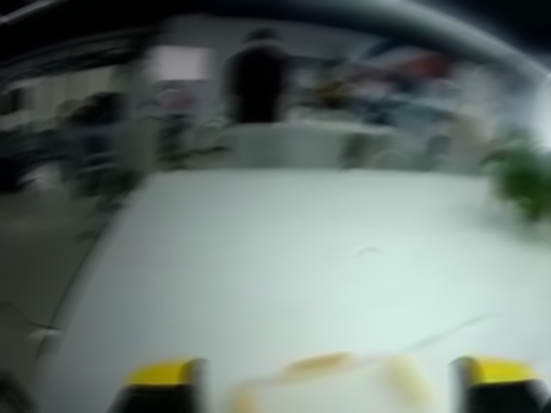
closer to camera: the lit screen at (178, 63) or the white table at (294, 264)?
the white table
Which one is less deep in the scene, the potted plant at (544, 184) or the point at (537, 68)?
the potted plant at (544, 184)
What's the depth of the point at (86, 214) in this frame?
~2.059 m
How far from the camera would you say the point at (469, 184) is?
~1.096 m
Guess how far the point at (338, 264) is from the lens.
~0.478 m
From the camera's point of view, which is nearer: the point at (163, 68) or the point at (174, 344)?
the point at (174, 344)
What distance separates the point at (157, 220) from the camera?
~0.636 m
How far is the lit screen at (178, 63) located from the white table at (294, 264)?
~2.449 m
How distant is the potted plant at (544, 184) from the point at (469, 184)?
~0.605 m
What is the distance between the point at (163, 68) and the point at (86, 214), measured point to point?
~1.348 m
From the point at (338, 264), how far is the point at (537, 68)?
~5.655 m
